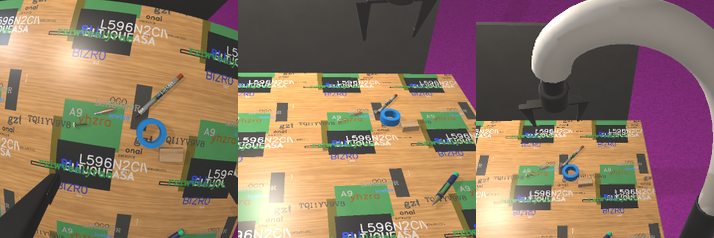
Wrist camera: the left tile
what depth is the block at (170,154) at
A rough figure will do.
The distance from the camera to the block at (170,154) comes out to 31 cm.
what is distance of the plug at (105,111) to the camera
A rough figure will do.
The camera sees the plug at (105,111) at a depth of 32 cm.
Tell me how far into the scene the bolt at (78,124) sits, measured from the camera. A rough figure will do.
The range from the camera to the bolt at (78,124) is 32 cm.
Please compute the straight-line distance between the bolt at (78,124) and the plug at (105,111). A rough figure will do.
A straight line from the bolt at (78,124) to the plug at (105,111) would be 5 cm long.
